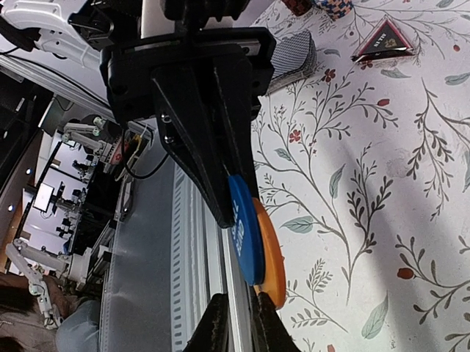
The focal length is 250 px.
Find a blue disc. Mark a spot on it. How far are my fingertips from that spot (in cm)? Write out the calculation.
Where the fingertips would meet: at (239, 302), depth: about 9.3 cm
Blue disc: at (247, 237), depth: about 9.1 cm
Ahead = object depth - fingertip depth = 9.1 - 9.3 = -0.2 cm
Right of the fingertips: about 0.3 cm
Down from the fingertips: about -2.9 cm
Total distance = sqrt(ahead^2 + right^2 + down^2) = sqrt((-0.2)^2 + 0.3^2 + (-2.9)^2) = 2.9 cm
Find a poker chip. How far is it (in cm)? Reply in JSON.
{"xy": [273, 285], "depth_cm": 8.2}
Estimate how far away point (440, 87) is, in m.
0.14
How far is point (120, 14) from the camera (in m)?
0.17
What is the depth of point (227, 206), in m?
0.11
